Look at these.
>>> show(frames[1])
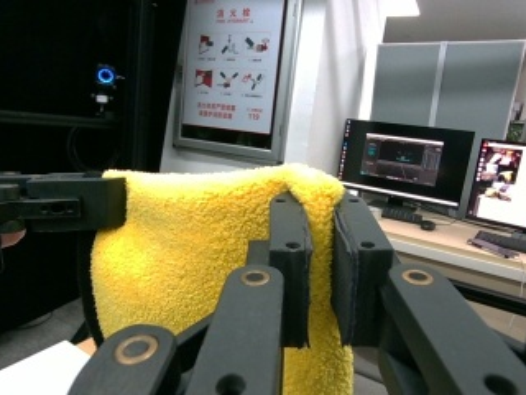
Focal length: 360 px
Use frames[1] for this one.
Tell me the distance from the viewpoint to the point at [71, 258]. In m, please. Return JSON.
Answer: {"result_m": 1.83}
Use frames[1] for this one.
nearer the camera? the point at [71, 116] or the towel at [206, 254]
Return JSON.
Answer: {"result": "towel at [206, 254]"}
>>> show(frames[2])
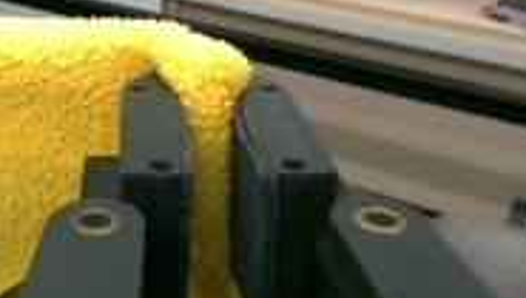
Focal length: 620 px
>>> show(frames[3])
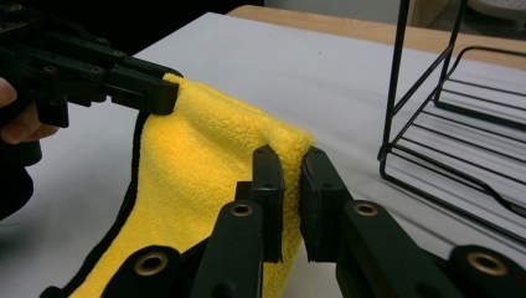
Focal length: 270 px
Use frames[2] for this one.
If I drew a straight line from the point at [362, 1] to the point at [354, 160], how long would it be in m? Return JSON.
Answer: {"result_m": 0.36}
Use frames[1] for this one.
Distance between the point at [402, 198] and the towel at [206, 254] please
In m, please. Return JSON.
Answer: {"result_m": 1.77}
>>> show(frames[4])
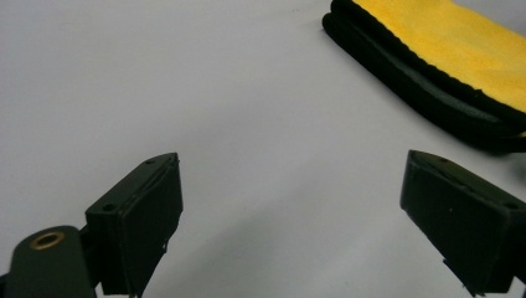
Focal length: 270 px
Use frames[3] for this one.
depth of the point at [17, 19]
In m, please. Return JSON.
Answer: {"result_m": 0.17}
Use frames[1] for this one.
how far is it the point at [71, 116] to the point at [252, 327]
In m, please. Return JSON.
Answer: {"result_m": 1.70}
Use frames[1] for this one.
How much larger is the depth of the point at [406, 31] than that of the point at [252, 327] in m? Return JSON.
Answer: {"result_m": 3.73}
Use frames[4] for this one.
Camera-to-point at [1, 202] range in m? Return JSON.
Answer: {"result_m": 0.15}
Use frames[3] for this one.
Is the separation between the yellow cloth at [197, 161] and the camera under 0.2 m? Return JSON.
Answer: {"result": true}
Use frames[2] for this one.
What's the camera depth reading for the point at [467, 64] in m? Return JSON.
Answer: {"result_m": 1.27}
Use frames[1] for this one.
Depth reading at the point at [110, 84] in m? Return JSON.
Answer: {"result_m": 1.56}
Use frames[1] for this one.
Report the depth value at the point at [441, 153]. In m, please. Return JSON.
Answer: {"result_m": 1.64}
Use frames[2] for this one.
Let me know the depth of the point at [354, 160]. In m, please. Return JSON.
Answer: {"result_m": 1.48}
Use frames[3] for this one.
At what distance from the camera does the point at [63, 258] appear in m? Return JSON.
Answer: {"result_m": 0.24}
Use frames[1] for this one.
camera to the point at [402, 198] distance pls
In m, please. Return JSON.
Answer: {"result_m": 1.76}
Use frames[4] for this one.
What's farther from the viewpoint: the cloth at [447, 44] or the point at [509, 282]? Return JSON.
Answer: {"result": "cloth at [447, 44]"}
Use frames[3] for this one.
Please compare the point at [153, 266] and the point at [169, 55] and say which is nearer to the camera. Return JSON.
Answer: {"result": "point at [153, 266]"}
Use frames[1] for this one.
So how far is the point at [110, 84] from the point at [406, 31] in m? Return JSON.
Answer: {"result_m": 3.40}
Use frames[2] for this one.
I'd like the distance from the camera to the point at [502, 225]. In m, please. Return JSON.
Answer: {"result_m": 1.41}
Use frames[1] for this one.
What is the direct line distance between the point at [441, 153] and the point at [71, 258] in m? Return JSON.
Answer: {"result_m": 1.88}
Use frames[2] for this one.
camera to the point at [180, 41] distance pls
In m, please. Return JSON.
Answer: {"result_m": 0.10}
